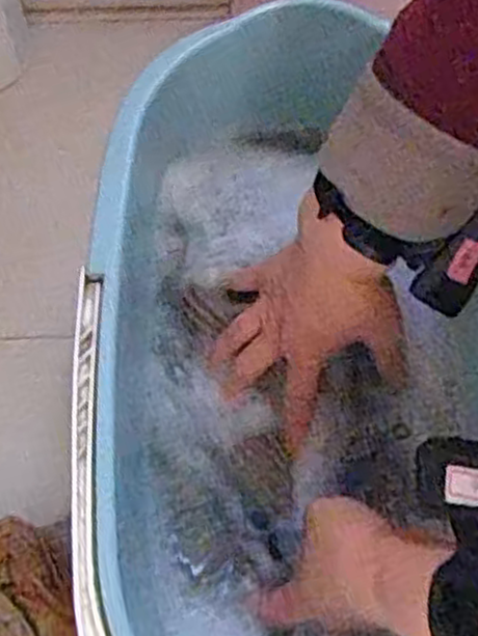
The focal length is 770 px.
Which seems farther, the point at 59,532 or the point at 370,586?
the point at 59,532

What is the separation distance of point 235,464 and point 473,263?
0.653 ft

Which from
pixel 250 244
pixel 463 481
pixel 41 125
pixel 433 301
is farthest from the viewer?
pixel 41 125

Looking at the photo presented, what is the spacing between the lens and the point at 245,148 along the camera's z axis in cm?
55.3

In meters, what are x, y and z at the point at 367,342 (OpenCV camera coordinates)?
(0.074, 0.012, 0.463)

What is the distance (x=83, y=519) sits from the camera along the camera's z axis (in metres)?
0.385

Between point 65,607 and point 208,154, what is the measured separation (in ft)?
1.007

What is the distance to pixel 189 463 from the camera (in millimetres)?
510

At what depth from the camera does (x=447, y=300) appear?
42.7 cm

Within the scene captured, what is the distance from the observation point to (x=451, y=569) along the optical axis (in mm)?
348

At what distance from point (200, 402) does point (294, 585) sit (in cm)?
12.5

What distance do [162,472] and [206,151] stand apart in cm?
22.0

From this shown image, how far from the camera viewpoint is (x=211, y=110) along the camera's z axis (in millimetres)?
514

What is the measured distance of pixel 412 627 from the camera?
36.5 cm

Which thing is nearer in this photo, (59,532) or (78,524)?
(78,524)

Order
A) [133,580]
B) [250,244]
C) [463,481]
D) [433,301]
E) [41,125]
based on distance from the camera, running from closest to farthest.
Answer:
[463,481], [433,301], [133,580], [250,244], [41,125]

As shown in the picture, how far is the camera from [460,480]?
35.4 centimetres

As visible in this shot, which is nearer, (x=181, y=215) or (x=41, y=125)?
(x=181, y=215)

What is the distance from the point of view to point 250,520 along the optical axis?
50.2cm

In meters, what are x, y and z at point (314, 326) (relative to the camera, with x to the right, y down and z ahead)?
(0.044, 0.003, 0.471)

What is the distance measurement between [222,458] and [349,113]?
238 mm

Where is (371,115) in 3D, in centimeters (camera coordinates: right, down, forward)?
(6.6, -10.2, 37.5)

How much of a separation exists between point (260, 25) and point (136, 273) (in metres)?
0.188
